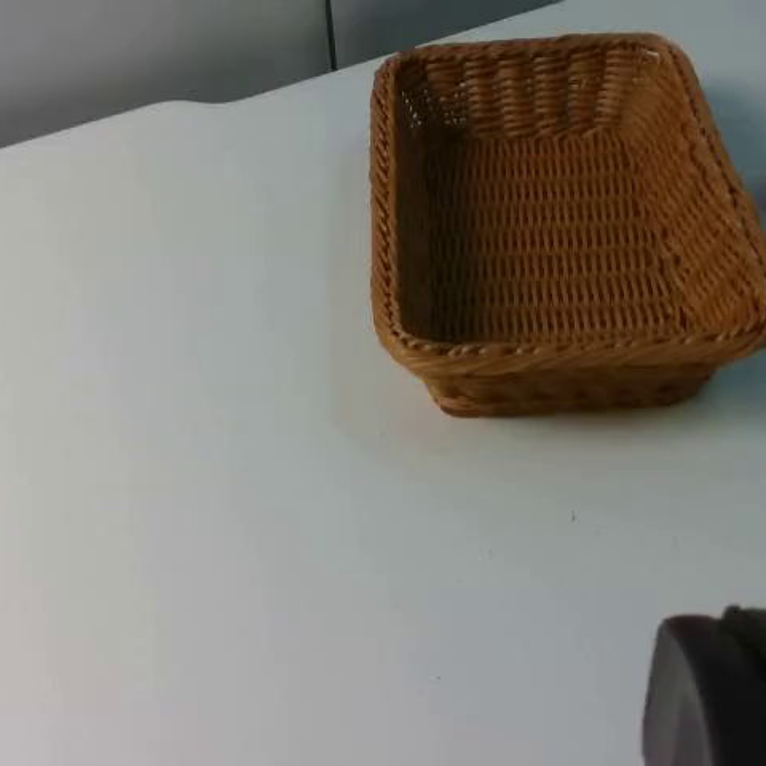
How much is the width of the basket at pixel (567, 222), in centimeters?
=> 20 centimeters
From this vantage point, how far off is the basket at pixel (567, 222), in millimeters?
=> 609 millimeters
